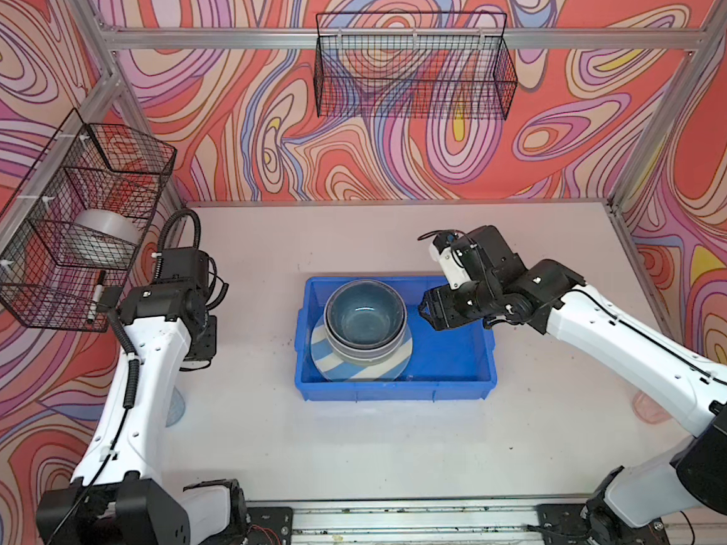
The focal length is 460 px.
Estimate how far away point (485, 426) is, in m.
0.870
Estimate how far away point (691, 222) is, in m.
0.993
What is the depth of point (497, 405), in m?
0.893
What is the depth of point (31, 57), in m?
0.752
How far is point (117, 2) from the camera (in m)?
0.879
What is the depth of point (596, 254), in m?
1.149
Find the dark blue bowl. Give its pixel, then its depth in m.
(366, 322), 0.889 m
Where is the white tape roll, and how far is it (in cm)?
(93, 237), 71.0 cm
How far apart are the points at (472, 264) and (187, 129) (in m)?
0.808
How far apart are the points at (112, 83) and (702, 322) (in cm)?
132.0
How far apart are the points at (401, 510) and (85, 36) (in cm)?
105.2
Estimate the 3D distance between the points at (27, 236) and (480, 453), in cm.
82.3
